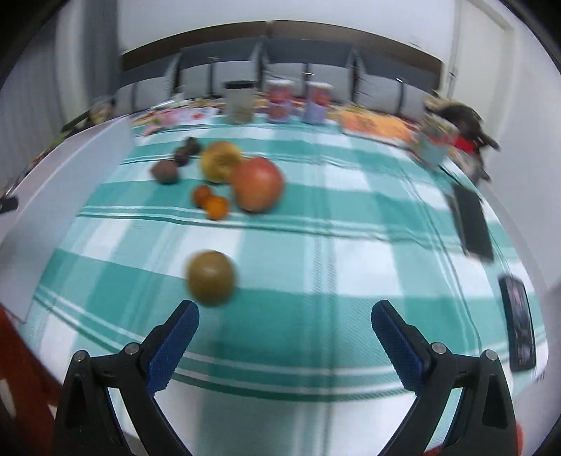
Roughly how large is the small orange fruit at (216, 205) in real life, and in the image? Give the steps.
Physical span ≈ 3.0 cm
Endpoints: (216, 195), (216, 220)
Span in pixels = 220 - 195 = 25 px
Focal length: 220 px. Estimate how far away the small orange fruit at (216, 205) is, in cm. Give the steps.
Distance = focal length * physical span / span in pixels = 220 * 3.0 / 25 = 26.4 cm
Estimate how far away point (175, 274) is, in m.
0.203
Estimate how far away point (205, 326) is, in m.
0.170
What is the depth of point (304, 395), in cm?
13.6
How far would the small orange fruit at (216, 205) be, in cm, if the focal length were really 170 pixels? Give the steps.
Distance = focal length * physical span / span in pixels = 170 * 3.0 / 25 = 20.4 cm
